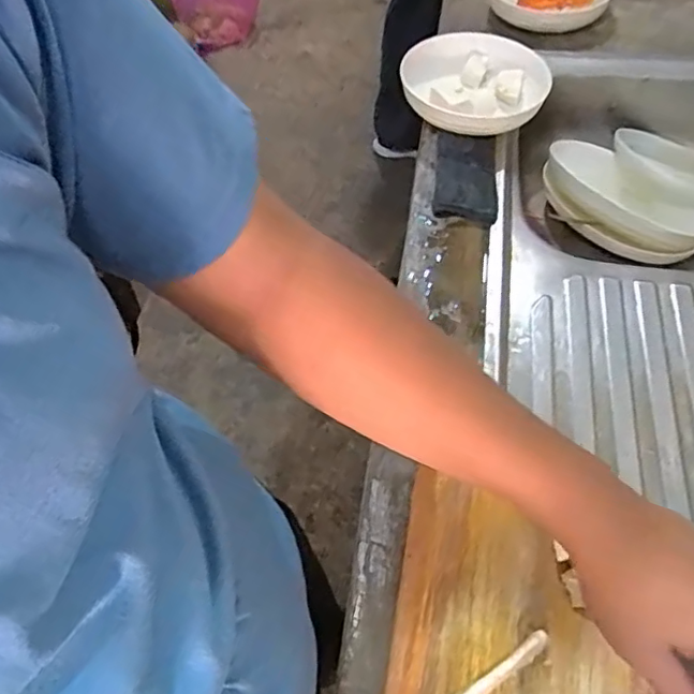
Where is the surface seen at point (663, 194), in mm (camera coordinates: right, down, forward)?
(416, -201, 796)

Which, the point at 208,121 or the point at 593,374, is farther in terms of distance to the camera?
the point at 593,374

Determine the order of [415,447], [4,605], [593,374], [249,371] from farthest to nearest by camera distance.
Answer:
[249,371]
[593,374]
[415,447]
[4,605]

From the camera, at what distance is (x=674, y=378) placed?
0.600m

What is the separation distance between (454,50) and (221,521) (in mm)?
764

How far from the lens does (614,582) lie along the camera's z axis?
30.5 cm

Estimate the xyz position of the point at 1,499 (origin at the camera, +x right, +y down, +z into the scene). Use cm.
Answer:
(-10.3, 4.5, 18.7)

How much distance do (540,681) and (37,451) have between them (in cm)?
38.5

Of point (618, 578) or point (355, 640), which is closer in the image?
point (618, 578)

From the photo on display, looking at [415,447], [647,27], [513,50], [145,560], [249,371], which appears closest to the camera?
[145,560]

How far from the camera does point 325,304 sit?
0.344 m

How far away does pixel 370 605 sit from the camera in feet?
1.585

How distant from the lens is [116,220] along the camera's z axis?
10.27 inches

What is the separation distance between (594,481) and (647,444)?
0.290 m

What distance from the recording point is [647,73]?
34.25 inches

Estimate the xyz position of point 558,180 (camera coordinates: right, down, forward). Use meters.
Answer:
(0.284, -0.224, 0.813)

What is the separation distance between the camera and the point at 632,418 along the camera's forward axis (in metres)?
0.573

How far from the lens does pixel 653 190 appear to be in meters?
0.799

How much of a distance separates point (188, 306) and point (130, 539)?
145mm

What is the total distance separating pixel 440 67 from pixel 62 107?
73.6 centimetres

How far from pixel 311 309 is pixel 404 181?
176.5 centimetres

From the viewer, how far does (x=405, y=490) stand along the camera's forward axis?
529 millimetres

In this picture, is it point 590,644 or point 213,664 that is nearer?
point 213,664
